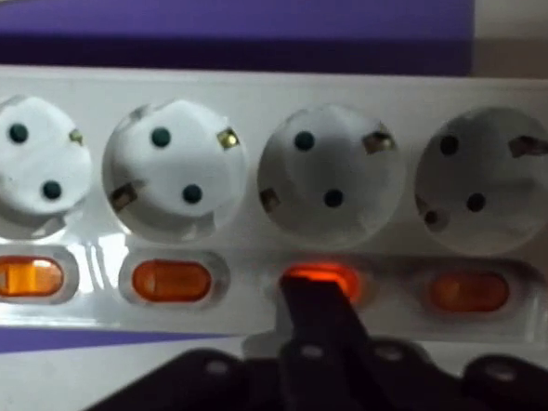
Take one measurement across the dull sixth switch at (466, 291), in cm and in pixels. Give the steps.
True span: about 2.3 cm
Edges: (427, 291), (509, 291)
Span in pixels = 509 - 427 = 82 px
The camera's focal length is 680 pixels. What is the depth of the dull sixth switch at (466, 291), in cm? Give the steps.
Distance = focal length * true span / span in pixels = 680 * 2.3 / 82 = 19.1 cm
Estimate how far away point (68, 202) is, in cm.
20.4
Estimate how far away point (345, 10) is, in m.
0.211
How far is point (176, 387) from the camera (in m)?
0.114
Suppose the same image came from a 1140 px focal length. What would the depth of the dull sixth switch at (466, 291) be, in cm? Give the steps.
Distance = focal length * true span / span in pixels = 1140 * 2.3 / 82 = 32.0 cm
